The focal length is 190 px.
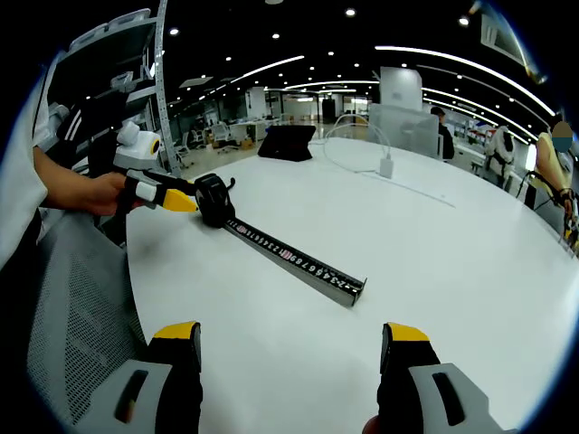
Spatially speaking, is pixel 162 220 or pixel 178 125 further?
pixel 178 125

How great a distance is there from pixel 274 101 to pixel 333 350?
6.165 m

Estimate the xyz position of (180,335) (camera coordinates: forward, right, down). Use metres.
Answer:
(0.086, -0.066, 0.062)

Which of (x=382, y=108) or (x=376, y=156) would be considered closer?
(x=376, y=156)

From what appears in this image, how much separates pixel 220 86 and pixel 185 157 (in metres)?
2.471

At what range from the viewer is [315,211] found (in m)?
0.338

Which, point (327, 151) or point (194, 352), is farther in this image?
point (327, 151)

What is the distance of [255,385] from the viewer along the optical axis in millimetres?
120

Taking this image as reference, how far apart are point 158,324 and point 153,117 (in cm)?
160.2

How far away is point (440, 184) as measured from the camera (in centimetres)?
42.8

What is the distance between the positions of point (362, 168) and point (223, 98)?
19.449 ft

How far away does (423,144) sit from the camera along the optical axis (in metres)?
0.883

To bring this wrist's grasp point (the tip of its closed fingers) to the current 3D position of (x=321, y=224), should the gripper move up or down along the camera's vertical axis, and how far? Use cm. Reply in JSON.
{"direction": "up", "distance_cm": 6.9}

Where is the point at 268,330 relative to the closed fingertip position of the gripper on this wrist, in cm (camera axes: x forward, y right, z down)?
(4.0, -2.8, 3.6)

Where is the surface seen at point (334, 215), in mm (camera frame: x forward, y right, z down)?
(323, 71, -24)

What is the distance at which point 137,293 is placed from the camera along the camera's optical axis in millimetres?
198

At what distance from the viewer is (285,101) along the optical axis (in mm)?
4821

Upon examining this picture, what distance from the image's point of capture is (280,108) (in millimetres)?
4880

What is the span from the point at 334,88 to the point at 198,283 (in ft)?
20.503

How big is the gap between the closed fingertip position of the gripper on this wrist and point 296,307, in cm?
6.3

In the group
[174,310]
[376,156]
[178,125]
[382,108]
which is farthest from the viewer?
[178,125]

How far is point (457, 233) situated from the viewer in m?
0.255

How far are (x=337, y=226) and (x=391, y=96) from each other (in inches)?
221.47

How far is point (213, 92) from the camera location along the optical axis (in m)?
4.291

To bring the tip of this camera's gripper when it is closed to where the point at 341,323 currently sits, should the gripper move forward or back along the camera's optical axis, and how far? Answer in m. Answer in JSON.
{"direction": "forward", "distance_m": 0.042}

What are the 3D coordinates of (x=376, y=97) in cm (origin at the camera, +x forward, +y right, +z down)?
(428.6, 249.6, -393.6)

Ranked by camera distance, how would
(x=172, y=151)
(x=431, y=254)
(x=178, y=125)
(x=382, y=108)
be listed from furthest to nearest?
(x=178, y=125) > (x=382, y=108) > (x=172, y=151) > (x=431, y=254)
